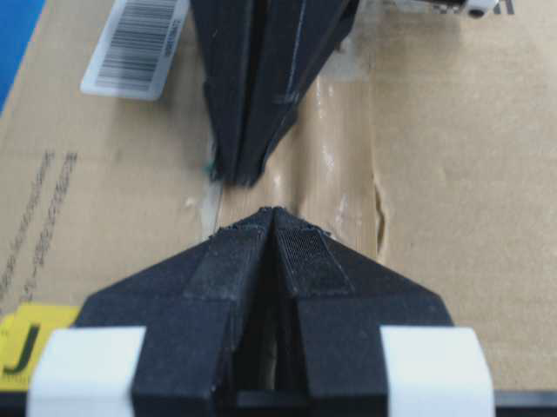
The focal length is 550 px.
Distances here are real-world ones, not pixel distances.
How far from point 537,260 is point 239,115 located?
8.2 centimetres

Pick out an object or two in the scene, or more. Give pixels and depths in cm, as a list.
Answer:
- white barcode label (135,48): 17.4 cm

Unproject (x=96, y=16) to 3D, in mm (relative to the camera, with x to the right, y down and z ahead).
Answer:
(-57, -62, 182)

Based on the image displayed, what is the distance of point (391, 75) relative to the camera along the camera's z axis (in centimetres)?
16.7

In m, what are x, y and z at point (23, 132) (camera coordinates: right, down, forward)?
(-0.071, -0.021, 0.160)

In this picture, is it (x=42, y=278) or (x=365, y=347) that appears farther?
(x=42, y=278)

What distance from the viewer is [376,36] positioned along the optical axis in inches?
6.88

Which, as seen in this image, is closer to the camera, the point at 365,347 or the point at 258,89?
the point at 365,347

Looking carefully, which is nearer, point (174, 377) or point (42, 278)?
point (174, 377)

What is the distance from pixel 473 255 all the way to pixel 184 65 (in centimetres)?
10.0

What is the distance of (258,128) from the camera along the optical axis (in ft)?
0.434

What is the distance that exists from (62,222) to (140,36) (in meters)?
0.068

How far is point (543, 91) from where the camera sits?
6.41 inches

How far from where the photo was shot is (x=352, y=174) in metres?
0.149

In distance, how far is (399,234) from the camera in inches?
5.56

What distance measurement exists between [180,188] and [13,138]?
0.053 m

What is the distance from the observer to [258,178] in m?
0.157

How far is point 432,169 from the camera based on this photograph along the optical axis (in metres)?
0.151
